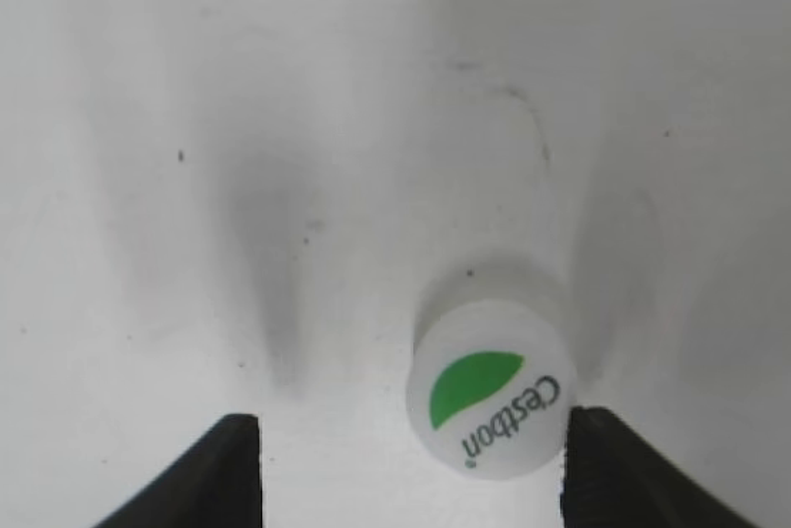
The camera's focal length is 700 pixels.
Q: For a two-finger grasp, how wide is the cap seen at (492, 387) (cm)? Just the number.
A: 2.8
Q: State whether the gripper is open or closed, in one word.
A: Open
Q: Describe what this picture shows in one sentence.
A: A white bottle cap with a green leaf shape and the word "C'estbon" sits on a speckled white surface, with two dark gripper fingers at the bottom edge.
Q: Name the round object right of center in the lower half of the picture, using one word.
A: Cap
